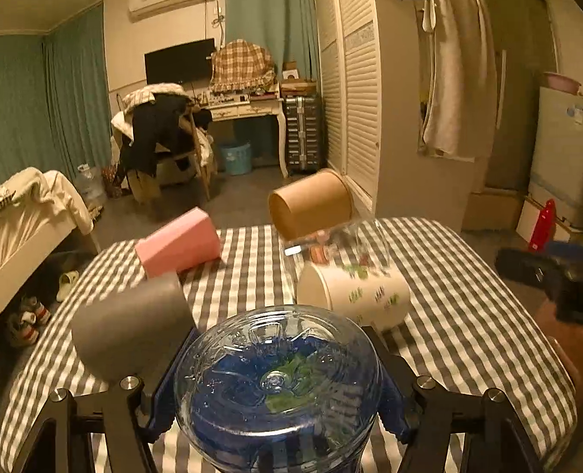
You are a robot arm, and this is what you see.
What depth does the camera see point (297, 43) at?
Answer:
2088 millimeters.
Report the depth value at point (163, 195).
Answer:
2121 millimeters.
So how far away from us is point (129, 251) in this picture?
Answer:
357 millimeters.
What's the z-distance of point (190, 469) from the camera?
Answer:
112 millimeters.
